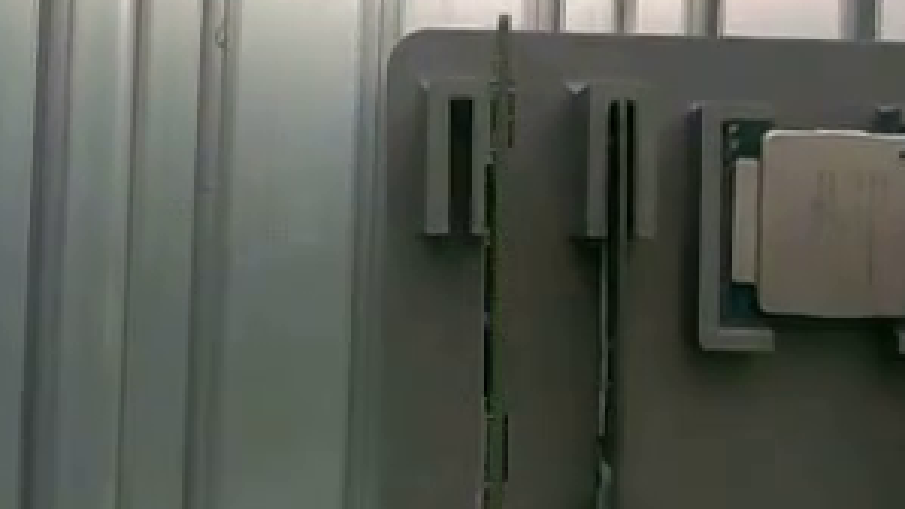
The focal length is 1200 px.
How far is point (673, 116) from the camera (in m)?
0.288
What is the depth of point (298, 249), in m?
0.293
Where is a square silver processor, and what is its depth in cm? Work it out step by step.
Location: (842, 204)
Endpoints: (841, 131), (841, 316)
Span in the image = 316 − 131 = 185 px
Real span ≈ 4.3 cm
Depth = focal length × real span / span in the image = 1200 × 4.3 / 185 = 27.9 cm
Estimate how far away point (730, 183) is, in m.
0.279
